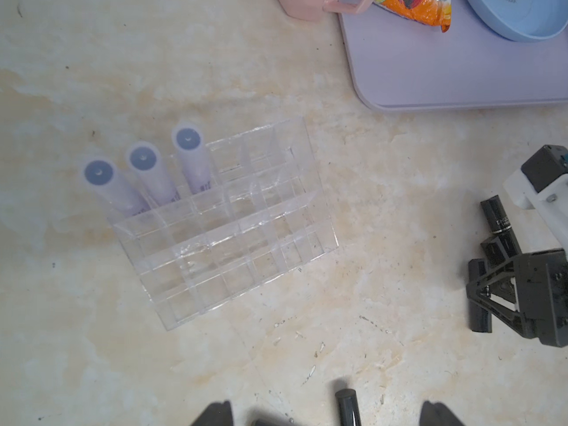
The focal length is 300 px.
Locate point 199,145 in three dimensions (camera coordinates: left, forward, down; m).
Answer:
(0.046, 0.177, -0.034)

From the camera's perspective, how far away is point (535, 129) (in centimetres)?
37.3

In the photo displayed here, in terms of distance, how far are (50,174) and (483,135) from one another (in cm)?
44.1

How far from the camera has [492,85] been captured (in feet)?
1.198

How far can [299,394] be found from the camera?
0.818 feet

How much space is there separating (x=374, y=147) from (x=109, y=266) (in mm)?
265

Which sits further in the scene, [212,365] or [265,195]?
[265,195]

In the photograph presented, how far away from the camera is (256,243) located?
0.270m

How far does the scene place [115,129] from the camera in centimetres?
26.9

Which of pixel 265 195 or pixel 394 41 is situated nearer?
pixel 265 195

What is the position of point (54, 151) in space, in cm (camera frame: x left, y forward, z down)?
(17.4, 25.7, -4.2)

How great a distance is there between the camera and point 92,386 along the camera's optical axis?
0.225 m

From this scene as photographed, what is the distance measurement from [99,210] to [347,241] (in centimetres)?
21.3

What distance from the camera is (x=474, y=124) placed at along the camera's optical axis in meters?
0.352

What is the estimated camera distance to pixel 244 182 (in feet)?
0.915

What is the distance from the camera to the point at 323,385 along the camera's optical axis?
0.835 feet

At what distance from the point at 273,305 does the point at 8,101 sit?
250 mm

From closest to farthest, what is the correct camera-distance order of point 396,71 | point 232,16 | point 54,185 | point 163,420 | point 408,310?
1. point 163,420
2. point 54,185
3. point 408,310
4. point 232,16
5. point 396,71

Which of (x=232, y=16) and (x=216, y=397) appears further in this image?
(x=232, y=16)

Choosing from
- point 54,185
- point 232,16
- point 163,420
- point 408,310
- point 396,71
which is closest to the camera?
point 163,420

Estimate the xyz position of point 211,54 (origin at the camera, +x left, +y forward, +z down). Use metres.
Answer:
(0.064, 0.300, -0.136)

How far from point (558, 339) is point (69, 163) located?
1.293 ft

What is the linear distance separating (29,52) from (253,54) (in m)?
0.175
